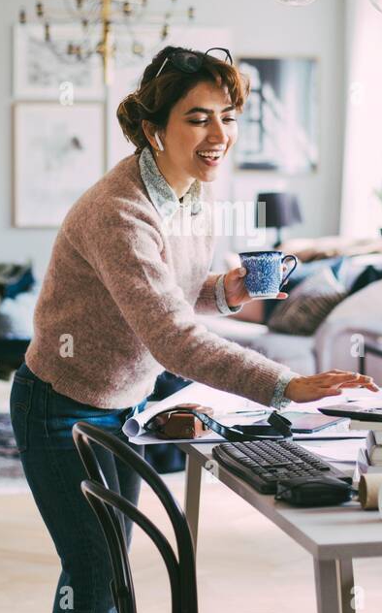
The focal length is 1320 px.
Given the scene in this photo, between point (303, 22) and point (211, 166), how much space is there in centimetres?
689

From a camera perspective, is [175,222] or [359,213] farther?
[359,213]

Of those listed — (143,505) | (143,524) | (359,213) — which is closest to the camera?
(143,524)

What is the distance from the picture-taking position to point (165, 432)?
2.39m

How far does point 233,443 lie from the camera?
7.52 ft

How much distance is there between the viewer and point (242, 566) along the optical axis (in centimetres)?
436

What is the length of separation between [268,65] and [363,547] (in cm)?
751

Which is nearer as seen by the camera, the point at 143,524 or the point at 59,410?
the point at 143,524

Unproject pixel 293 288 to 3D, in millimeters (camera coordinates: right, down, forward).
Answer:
(561, -99, 7218)

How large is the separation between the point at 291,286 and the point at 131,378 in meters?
4.81

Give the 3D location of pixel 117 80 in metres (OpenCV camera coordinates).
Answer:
(-0.49, -1.51, 8.81)

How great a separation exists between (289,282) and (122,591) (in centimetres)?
506

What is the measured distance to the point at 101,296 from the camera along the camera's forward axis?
7.94ft

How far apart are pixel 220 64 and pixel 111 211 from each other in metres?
0.35

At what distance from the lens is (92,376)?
247cm

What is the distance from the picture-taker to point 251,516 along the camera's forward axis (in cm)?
510

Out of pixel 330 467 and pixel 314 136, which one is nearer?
pixel 330 467

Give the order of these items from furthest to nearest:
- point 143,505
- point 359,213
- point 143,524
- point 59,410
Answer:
point 359,213 → point 143,505 → point 59,410 → point 143,524

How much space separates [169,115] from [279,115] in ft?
22.1

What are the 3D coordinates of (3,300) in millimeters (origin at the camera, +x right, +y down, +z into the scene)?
(-1012, -35, 7126)

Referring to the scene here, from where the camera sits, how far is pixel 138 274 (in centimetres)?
226

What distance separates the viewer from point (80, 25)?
8.65 meters

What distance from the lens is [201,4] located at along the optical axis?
29.1 feet
